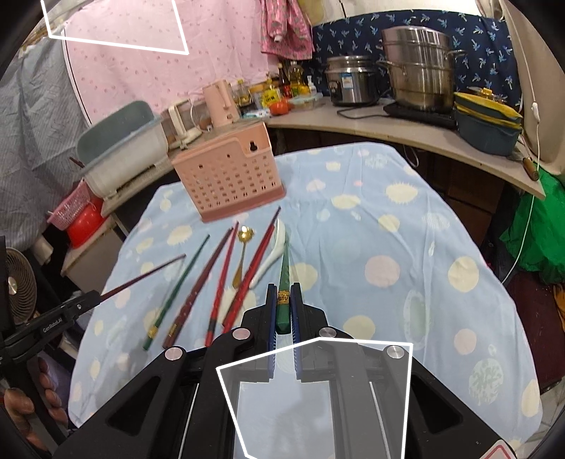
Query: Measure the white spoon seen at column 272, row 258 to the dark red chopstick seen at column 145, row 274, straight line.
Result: Roughly 25.9 cm.
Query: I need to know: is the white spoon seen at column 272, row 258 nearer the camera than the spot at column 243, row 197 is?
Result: yes
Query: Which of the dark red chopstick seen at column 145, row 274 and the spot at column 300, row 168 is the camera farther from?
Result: the spot at column 300, row 168
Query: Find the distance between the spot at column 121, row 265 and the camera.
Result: Its depth is about 40.2 cm.
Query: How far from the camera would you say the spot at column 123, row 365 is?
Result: 21.6 cm, roughly.
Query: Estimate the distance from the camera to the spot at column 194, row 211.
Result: 49.0 cm from the camera.
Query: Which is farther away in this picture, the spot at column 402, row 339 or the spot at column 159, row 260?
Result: It would be the spot at column 159, row 260.
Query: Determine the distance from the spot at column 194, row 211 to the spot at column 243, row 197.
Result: approx 15.5 cm
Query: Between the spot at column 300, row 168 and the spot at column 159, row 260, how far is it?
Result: 36.6 cm or so.
